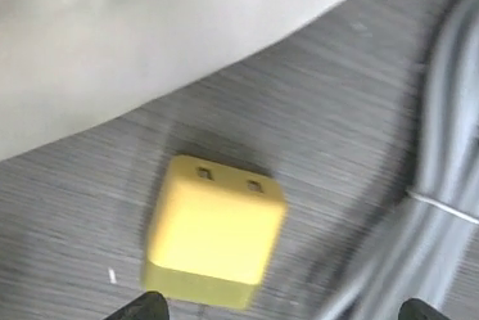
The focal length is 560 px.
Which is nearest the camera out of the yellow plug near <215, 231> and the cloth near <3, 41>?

the cloth

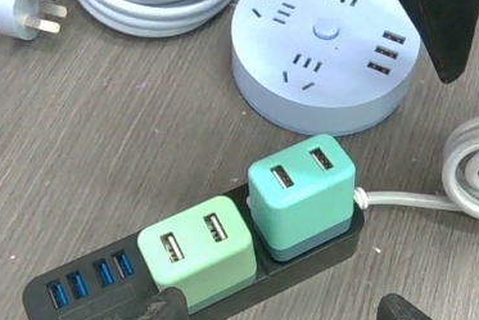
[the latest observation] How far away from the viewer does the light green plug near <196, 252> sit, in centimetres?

approximately 20.6cm

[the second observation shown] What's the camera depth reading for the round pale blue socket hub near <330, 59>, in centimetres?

approximately 30.6cm

